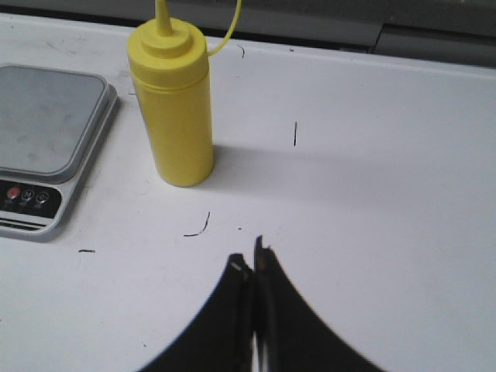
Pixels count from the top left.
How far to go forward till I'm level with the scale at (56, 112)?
31.1 centimeters.
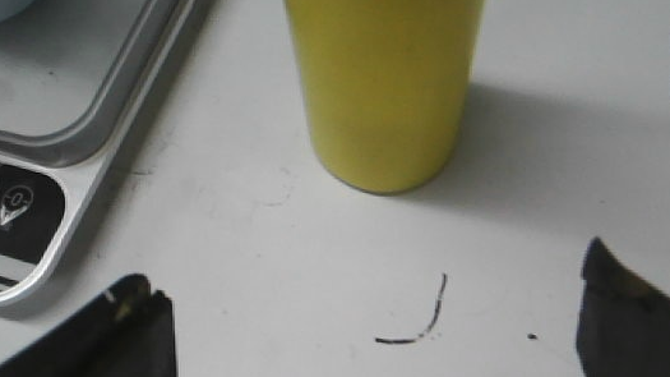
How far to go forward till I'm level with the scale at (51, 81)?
14.0 centimeters.
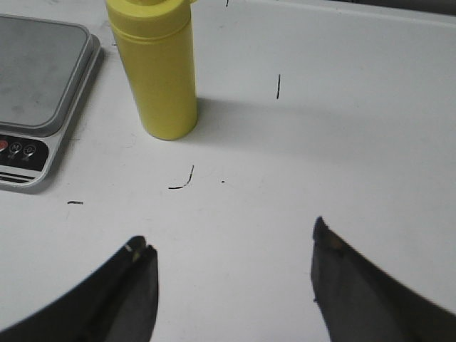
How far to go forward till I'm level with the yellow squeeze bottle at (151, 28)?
17.2 centimeters.
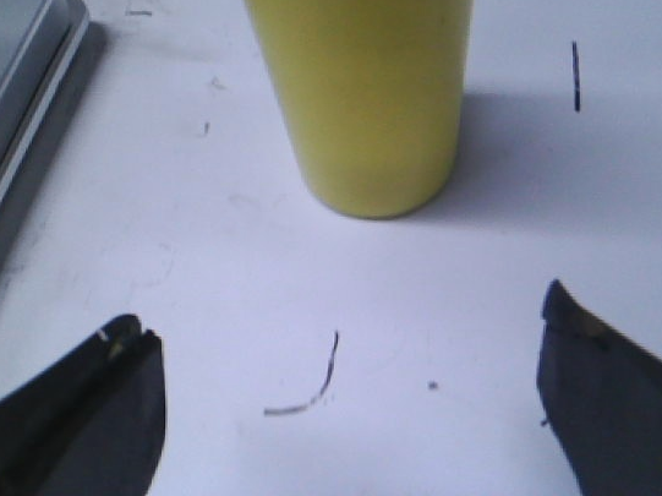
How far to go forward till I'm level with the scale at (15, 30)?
16.7 centimeters.
